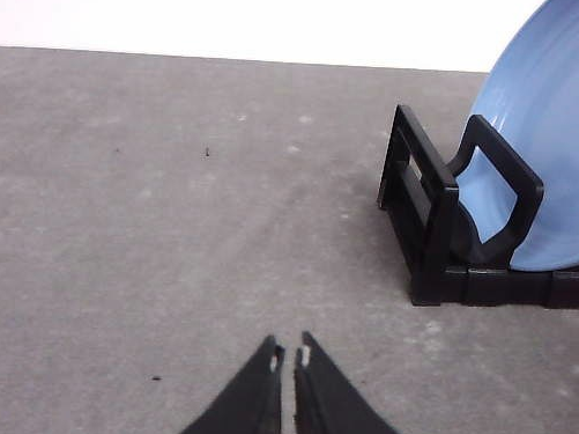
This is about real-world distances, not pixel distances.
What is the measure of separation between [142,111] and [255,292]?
29.6cm

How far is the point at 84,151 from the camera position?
0.448m

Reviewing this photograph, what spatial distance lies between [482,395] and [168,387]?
0.501 feet

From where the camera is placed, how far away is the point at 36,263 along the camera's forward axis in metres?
0.319

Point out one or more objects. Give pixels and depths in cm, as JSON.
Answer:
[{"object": "grey tabletop", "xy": [134, 215], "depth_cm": 36.9}]

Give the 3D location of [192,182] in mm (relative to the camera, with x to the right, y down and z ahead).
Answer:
(-77, -27, 417)

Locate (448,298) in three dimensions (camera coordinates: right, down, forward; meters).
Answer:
(0.095, 0.048, 0.313)

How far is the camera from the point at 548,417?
9.81 inches

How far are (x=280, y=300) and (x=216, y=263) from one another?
5.2 centimetres

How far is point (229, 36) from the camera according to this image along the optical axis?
2.254 feet

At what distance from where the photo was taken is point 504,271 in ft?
1.006

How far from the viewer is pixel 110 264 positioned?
1.058ft

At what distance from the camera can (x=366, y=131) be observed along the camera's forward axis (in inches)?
20.82

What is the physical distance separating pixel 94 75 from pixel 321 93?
263 millimetres

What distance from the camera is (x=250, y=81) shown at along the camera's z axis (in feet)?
2.071

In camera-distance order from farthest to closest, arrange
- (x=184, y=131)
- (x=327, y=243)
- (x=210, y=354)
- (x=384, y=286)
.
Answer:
(x=184, y=131) → (x=327, y=243) → (x=384, y=286) → (x=210, y=354)

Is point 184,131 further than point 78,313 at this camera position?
Yes

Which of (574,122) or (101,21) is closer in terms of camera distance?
(574,122)
